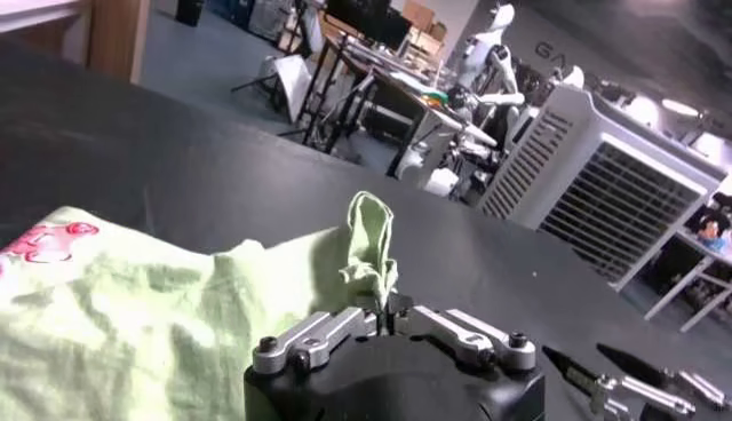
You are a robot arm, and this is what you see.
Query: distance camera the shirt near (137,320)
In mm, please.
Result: 229 millimeters, roughly.
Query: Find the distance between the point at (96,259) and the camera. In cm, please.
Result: It's 25 centimeters away.
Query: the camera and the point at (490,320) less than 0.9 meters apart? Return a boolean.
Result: true
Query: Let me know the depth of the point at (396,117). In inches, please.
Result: I'd estimate 158 inches.
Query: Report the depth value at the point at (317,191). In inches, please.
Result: Roughly 21 inches from the viewpoint.
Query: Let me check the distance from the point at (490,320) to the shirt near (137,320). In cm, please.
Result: 37 centimeters
